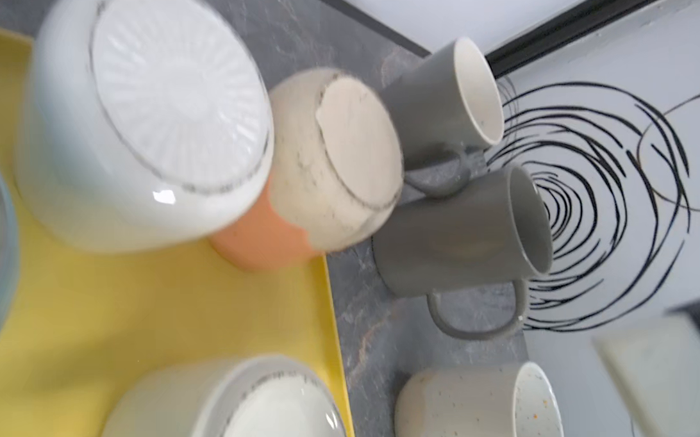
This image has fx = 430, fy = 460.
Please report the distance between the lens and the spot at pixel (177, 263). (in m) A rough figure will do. 0.22
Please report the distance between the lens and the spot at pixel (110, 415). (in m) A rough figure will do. 0.17
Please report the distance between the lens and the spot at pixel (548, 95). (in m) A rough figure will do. 0.66
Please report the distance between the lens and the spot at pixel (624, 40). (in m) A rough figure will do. 0.61
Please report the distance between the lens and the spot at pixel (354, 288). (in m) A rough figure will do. 0.35
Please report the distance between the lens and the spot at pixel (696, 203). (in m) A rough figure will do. 0.57
